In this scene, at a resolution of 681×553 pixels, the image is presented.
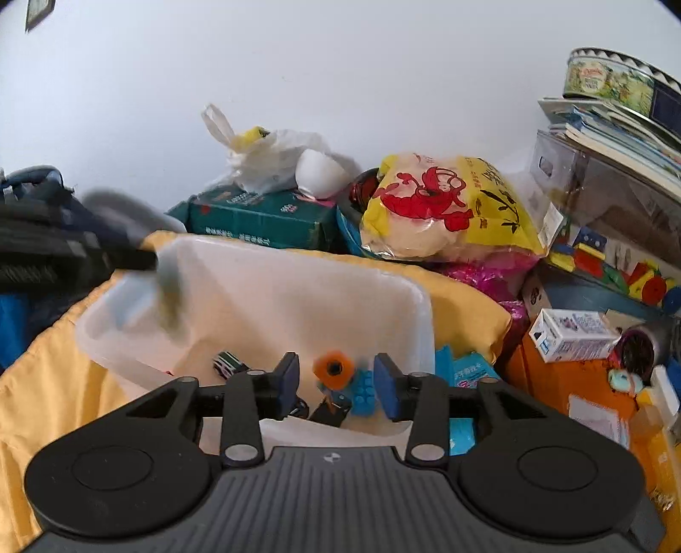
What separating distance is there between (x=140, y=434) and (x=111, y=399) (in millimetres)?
323

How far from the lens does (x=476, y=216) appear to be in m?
0.36

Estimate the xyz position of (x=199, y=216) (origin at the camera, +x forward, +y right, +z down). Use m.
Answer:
(0.537, -0.257, -0.131)

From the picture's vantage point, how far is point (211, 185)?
1.844 feet

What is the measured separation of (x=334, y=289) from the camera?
1.032ft

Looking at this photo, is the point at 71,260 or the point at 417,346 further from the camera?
the point at 417,346

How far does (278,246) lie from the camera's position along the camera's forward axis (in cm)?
52.1

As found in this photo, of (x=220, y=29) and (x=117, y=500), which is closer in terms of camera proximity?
(x=117, y=500)

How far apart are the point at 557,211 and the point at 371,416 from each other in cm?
32.9

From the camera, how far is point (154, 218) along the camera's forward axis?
0.84 m

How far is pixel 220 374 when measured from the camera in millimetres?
342

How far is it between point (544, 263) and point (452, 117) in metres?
0.33

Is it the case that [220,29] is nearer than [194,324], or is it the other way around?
[194,324]

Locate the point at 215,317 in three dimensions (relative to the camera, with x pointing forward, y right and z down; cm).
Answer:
(36.0, -14.8, 3.7)

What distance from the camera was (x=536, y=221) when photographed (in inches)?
15.23

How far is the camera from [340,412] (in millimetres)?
322

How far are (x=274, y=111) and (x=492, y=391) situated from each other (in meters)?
0.67
